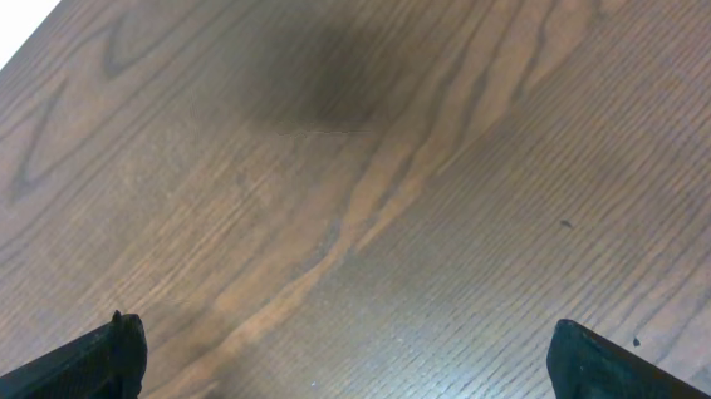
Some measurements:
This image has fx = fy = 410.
Pixel 425,276 is at a depth of 10.6 inches.
Pixel 641,257 sits 9.6 inches from the camera.
As the crow flies, pixel 676,101 to pixel 563,45 is 2.9 inches.
The nearer to the camera, of pixel 166,67 and pixel 352,196, is pixel 352,196.
The estimated depth of pixel 676,101 from the camera is 9.7 inches.
Measured point to point, pixel 229,330 and pixel 641,257 are 10.7 inches apart.
